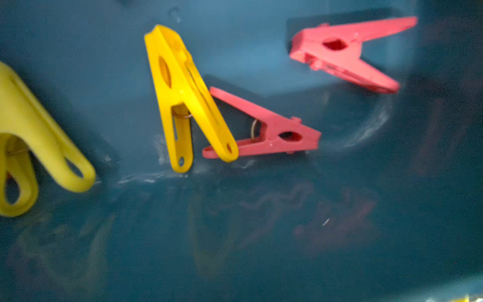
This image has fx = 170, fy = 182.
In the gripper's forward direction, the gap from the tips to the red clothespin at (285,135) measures 1.5 cm.
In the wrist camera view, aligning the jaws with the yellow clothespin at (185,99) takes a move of 2.0 cm left and 7.4 cm up.
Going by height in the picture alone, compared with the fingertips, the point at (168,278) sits lower.
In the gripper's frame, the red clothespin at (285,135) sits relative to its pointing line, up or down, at 5.5 cm up.
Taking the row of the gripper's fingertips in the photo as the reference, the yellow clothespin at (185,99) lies above it.
